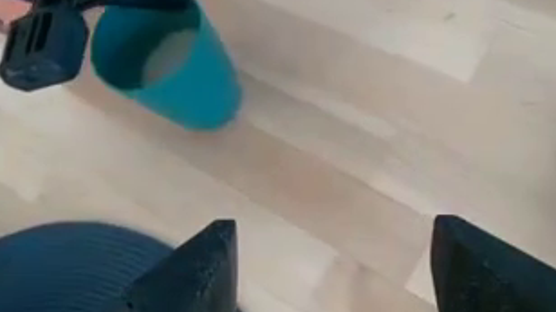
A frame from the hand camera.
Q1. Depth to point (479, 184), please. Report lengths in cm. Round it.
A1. 37 centimetres

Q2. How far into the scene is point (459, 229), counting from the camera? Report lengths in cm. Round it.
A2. 10 centimetres

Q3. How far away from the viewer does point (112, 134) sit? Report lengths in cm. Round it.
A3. 48 centimetres

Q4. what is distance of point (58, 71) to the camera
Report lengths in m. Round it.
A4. 0.29 metres

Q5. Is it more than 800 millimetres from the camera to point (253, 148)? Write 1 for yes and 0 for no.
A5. 0

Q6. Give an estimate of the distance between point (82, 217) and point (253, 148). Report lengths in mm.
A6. 148 millimetres

